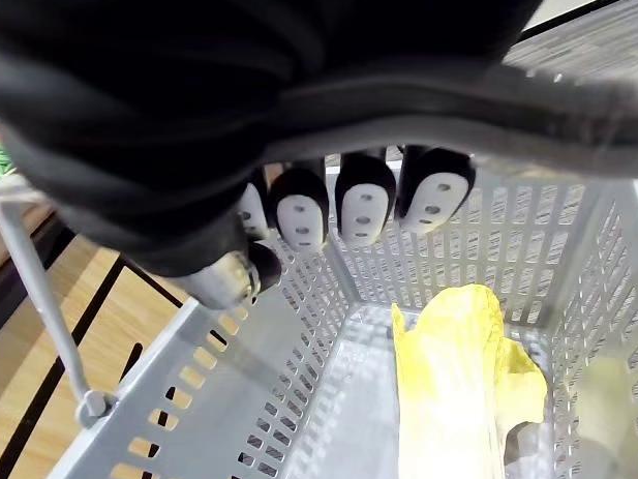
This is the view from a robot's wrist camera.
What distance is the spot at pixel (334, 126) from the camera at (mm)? That's 64 millimetres.
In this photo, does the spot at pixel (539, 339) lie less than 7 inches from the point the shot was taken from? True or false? false
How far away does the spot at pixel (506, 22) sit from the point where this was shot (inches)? 2.1 inches from the camera.
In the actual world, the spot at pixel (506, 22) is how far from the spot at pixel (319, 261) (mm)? My estimate is 260 millimetres.
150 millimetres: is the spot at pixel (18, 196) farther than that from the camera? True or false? false
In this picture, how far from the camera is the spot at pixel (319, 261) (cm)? Its depth is about 30.5 centimetres.
